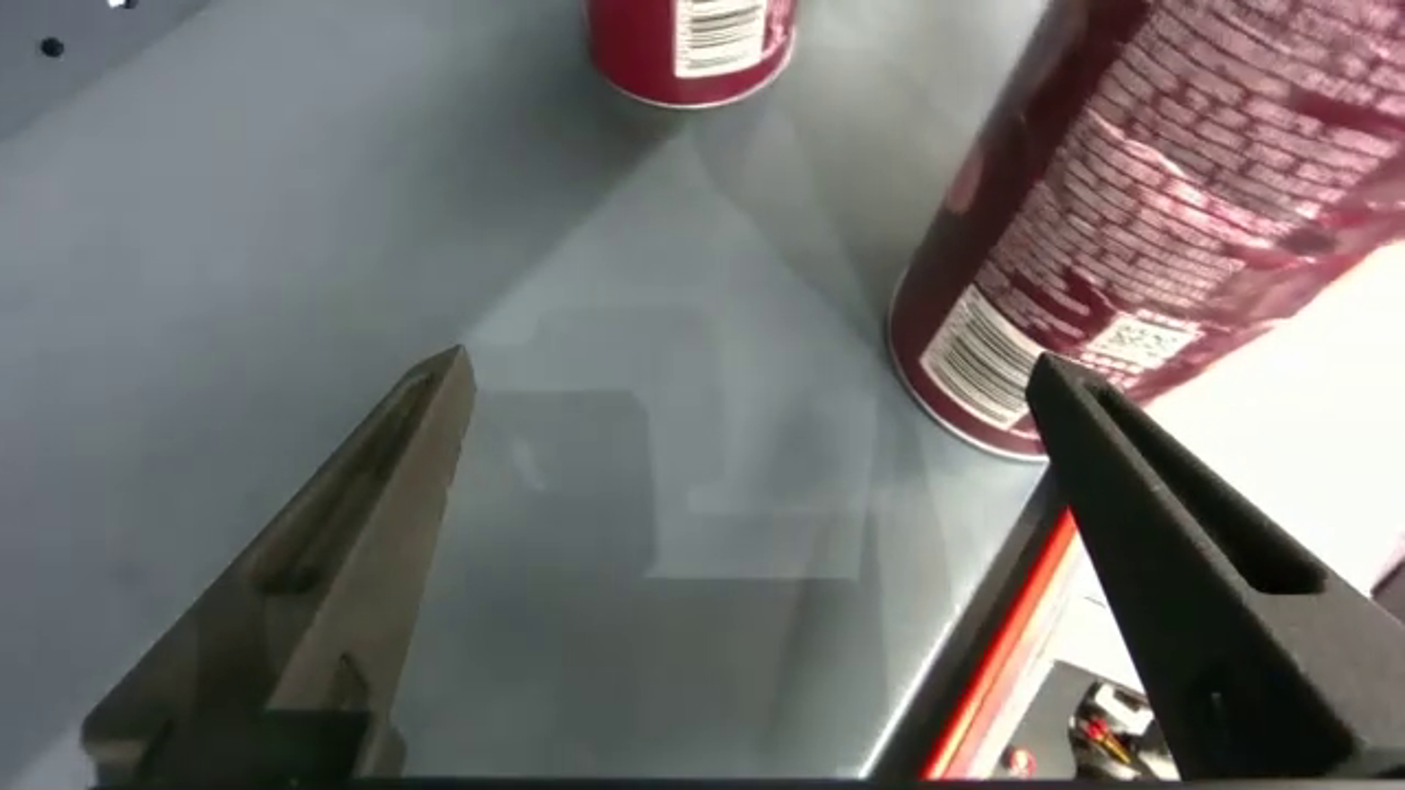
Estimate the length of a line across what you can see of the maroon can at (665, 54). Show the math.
Physical span ≈ 5.7 cm
Edge pixels: (593, 54), (789, 54)
Span in pixels = 789 - 593 = 196 px
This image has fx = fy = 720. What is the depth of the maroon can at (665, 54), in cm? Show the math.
Depth = focal length * physical span / span in pixels = 720 * 5.7 / 196 = 20.9 cm
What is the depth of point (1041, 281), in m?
0.120
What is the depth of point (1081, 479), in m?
0.107
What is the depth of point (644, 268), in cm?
18.4
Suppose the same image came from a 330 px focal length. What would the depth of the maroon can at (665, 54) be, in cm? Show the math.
Depth = focal length * physical span / span in pixels = 330 * 5.7 / 196 = 9.6 cm
